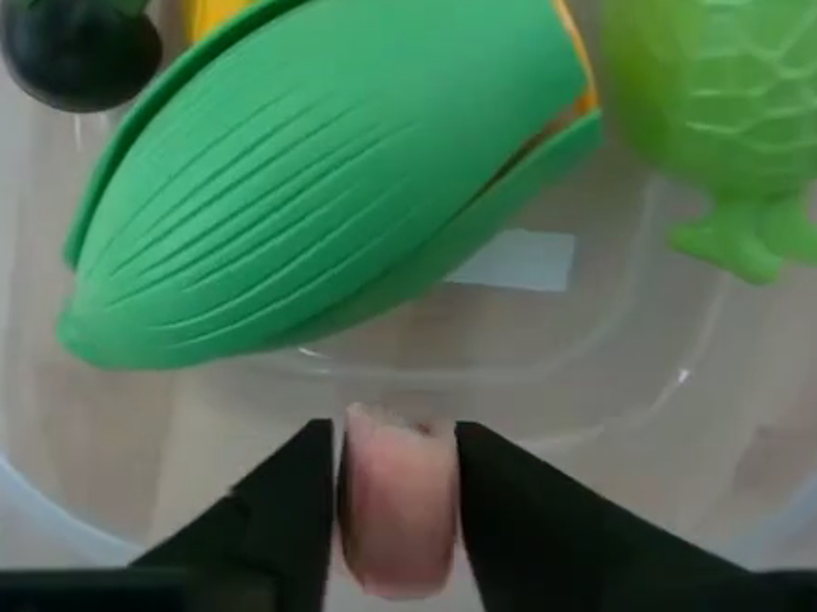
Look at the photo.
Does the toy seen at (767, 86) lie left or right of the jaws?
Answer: right
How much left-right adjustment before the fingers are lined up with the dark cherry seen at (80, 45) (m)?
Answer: left 0.053m
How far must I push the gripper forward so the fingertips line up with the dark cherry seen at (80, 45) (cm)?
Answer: 1.4cm
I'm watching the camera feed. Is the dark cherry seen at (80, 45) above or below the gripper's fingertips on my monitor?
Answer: above
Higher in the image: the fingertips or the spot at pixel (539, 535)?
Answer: the fingertips
